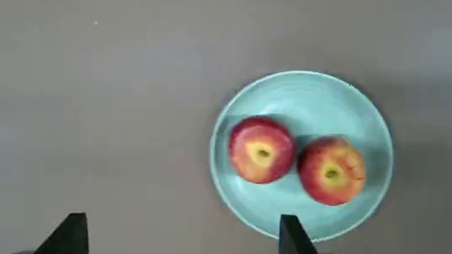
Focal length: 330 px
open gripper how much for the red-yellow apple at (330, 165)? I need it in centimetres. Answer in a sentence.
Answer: The red-yellow apple at (330, 165) has a width of 6.7 centimetres.
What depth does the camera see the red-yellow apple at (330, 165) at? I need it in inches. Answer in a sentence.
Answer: In this image, the depth of the red-yellow apple at (330, 165) is roughly 12.8 inches.
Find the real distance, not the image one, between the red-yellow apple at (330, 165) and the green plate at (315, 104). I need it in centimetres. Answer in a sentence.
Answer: The distance of the red-yellow apple at (330, 165) from the green plate at (315, 104) is about 8.1 centimetres.
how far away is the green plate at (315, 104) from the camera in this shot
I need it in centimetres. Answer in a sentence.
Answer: From where the picture was taken, the green plate at (315, 104) is about 37.6 centimetres away.
